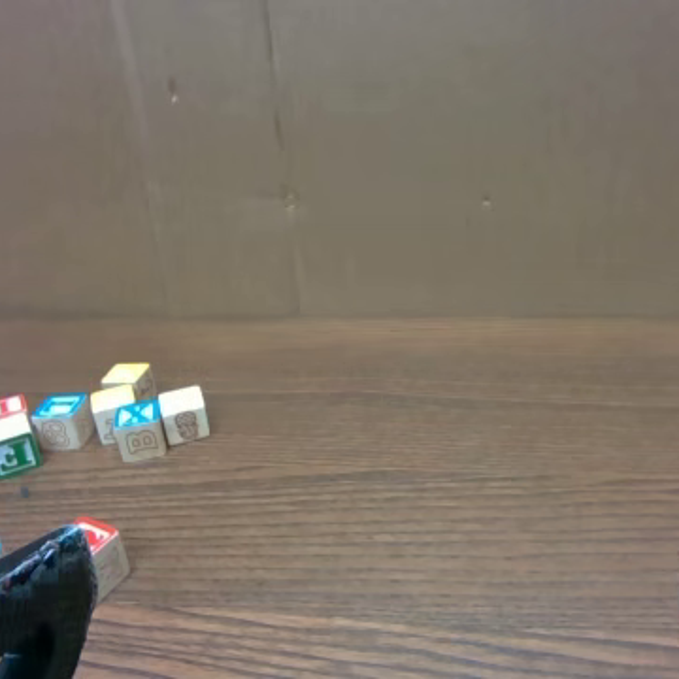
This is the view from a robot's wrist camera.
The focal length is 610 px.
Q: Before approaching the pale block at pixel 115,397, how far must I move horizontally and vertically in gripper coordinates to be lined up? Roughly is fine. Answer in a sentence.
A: You'd move 20 cm left and 16 cm down.
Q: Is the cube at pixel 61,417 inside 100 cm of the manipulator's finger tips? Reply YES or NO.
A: YES
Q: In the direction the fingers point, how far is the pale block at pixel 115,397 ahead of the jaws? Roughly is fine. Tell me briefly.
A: 32 cm in the pointing direction.
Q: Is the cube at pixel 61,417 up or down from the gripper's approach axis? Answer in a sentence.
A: The gripper should go down.
